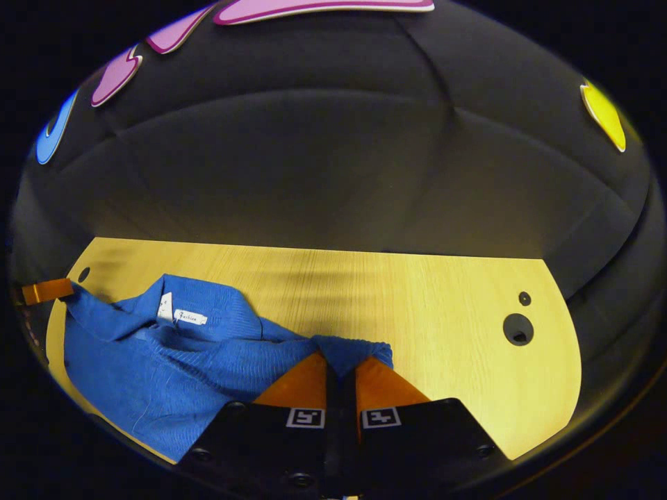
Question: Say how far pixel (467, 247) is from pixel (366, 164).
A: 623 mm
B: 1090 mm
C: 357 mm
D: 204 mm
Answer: D

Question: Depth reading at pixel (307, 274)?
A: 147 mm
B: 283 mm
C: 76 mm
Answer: B

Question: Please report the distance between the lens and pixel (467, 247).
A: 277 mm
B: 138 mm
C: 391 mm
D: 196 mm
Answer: A

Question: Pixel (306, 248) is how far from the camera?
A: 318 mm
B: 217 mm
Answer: A

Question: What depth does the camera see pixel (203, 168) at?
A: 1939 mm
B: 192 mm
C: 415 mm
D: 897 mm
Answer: B

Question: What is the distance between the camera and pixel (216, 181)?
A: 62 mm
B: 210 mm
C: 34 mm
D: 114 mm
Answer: B

